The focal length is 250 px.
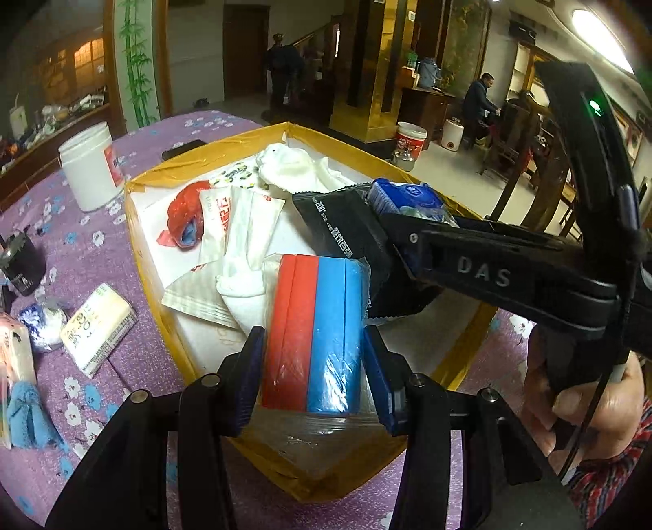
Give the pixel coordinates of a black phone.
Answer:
[183, 149]

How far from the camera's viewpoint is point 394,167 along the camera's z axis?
0.225m

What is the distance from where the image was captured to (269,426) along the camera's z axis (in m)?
0.104

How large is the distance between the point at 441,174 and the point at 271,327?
2.515 metres

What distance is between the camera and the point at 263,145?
31.0 centimetres

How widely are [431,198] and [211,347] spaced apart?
18.1 centimetres

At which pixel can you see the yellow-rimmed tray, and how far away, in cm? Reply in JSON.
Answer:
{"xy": [143, 261], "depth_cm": 14.9}

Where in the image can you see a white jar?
(92, 165)

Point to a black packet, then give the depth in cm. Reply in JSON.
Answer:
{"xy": [346, 232], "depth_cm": 16.4}

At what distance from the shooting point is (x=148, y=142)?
41.1cm

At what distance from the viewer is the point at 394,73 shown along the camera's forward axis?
1.525 metres

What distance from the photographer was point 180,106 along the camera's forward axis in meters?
3.205

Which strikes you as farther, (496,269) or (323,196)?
(323,196)

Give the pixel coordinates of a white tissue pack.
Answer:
[98,328]

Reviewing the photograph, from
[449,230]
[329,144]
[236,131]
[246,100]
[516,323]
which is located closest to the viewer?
[449,230]

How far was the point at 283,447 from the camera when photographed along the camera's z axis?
100mm

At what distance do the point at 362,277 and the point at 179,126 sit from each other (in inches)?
23.37

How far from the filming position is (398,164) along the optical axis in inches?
78.95

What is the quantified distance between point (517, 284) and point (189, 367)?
0.460 feet

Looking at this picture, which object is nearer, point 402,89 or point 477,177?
point 402,89

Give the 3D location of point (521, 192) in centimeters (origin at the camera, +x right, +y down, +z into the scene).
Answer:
(248.4, -88.2, 213.0)

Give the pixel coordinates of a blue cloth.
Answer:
(29, 416)

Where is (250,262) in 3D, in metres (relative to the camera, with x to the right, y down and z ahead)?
(-0.038, -0.003, 0.150)
